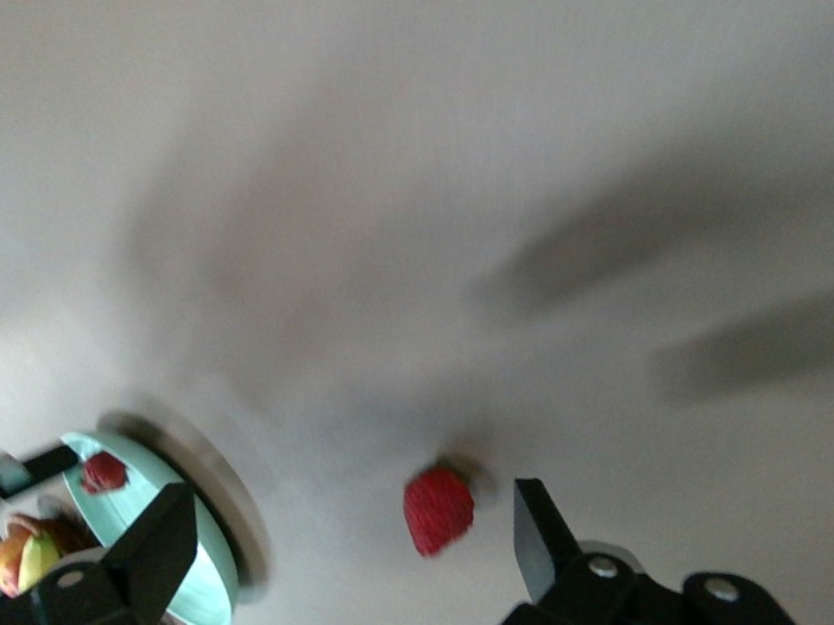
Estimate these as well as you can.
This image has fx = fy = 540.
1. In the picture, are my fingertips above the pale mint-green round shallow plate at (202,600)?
Yes.
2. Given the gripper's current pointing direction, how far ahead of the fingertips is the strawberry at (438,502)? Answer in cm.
Ignoring sideways offset, the strawberry at (438,502) is ahead of the fingertips along the gripper's pointing direction by 6.9 cm.
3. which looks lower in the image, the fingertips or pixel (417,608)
Pixel (417,608) is lower in the image.
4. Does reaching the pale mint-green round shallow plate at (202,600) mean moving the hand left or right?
Compared with the jaws, the pale mint-green round shallow plate at (202,600) is off to the left.
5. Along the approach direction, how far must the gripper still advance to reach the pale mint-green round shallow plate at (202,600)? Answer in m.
The fingertips would draw even with the pale mint-green round shallow plate at (202,600) after a forward move of 0.257 m.
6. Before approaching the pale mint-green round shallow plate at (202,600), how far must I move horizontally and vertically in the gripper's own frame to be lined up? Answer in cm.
The sideways and vertical offset from the gripper's axis to the pale mint-green round shallow plate at (202,600) is 14.3 cm left and 22.7 cm down.
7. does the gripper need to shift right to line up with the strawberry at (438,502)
yes
